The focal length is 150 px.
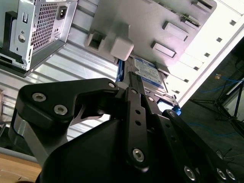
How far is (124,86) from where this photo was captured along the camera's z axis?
0.450ft

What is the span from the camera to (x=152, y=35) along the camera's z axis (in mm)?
333

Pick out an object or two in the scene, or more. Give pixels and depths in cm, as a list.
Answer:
- disk (150, 73): 29.9 cm
- grey holder (152, 22): 32.0 cm

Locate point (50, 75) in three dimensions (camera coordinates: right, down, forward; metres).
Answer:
(-0.192, -0.041, 0.405)

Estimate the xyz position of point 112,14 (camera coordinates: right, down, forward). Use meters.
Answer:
(-0.019, -0.160, 0.316)

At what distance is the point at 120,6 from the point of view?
1.008 ft

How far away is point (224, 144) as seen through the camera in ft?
5.574

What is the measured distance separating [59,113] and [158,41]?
31.5cm

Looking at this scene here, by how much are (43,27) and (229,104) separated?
1483 mm

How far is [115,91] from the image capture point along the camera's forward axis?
117mm

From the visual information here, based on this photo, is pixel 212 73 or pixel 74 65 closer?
pixel 74 65

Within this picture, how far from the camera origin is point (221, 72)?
4.154 ft

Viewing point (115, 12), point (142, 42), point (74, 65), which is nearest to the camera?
point (115, 12)

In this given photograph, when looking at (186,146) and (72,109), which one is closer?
(72,109)

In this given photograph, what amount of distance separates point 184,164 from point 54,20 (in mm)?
297

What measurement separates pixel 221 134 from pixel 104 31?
1.814 metres

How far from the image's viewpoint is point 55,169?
0.052 m

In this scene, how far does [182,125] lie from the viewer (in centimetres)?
11.0
